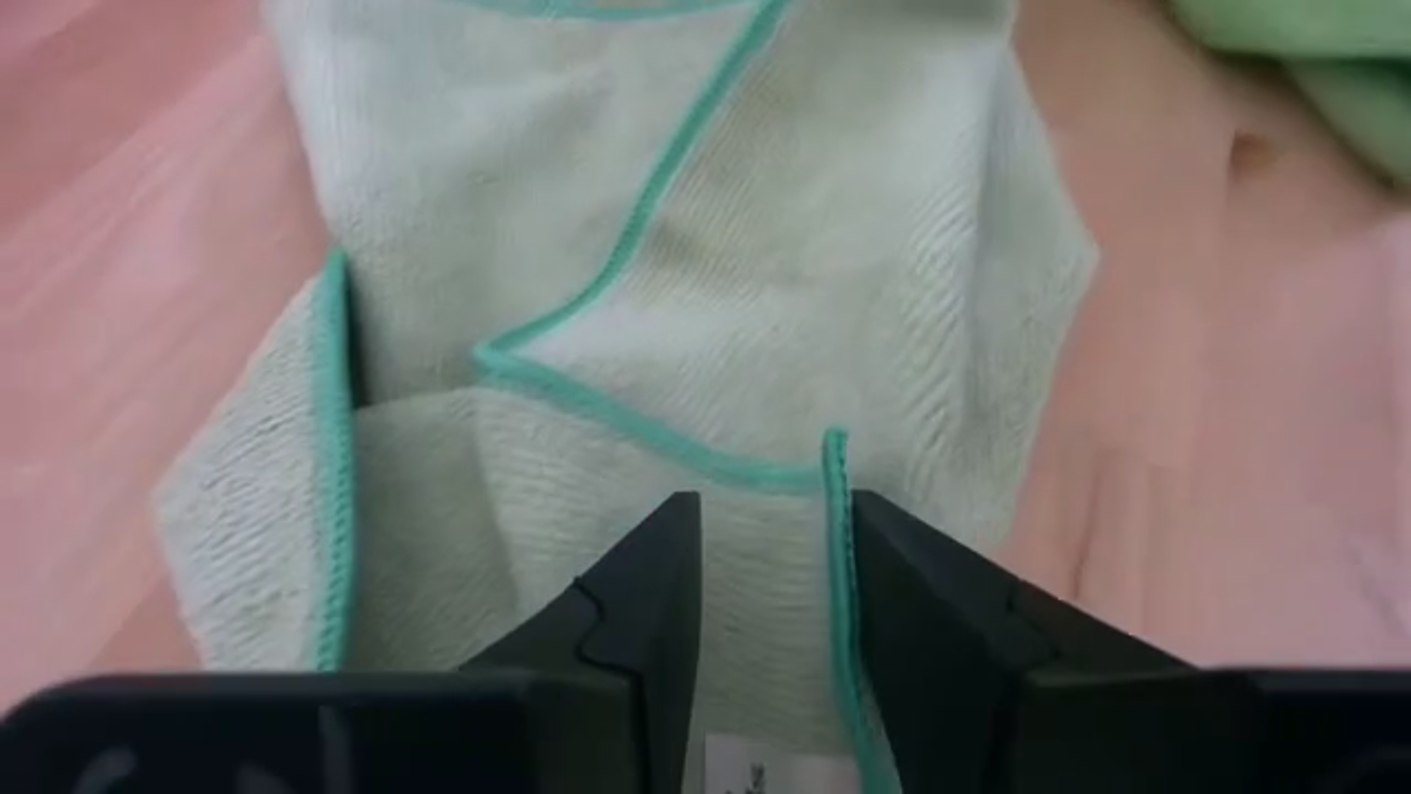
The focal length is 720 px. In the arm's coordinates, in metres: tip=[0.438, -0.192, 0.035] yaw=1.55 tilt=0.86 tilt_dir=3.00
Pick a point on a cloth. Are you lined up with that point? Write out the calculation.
Cloth: at (477, 151)
Going straight down, the gripper lands at: (758, 558)
Error right in the image ~ -0.063 m
Error up in the image ~ 0.098 m
Image right, in the arm's axes = (cos(yaw), sin(yaw)) = (cos(1.55), sin(1.55)) = (0.021, 1.000)
Image up, in the arm's axes = (-sin(yaw), cos(yaw)) = (-1.000, 0.021)
Move = error right * image right + error up * image up = -0.063 * (0.021, 1.000) + 0.098 * (-1.000, 0.021) = (-0.099, -0.061) m
Goal = tip + move = (0.438, -0.192) + (-0.099, -0.061) = (0.339, -0.253) m
Distance to move = sqrt((-0.099)**2 + (-0.061)**2) = 0.116 m
Lined up (within 0.02 m)? 0.116 >= 0.02, so no
